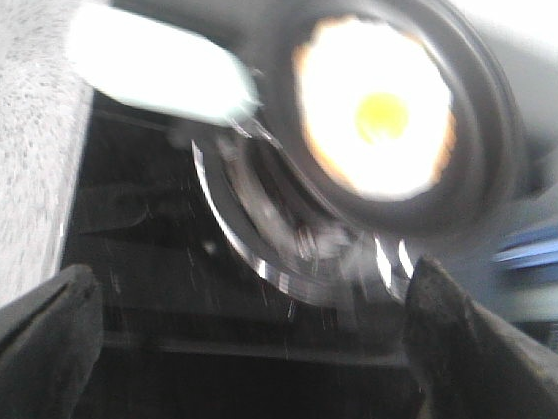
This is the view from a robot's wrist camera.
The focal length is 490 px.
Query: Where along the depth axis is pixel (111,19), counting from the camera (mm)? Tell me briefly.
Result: About 159 millimetres.
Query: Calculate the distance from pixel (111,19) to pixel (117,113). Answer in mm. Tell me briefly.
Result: Around 116 millimetres.
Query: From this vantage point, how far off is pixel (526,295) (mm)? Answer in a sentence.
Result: It's roughly 384 millimetres from the lens.
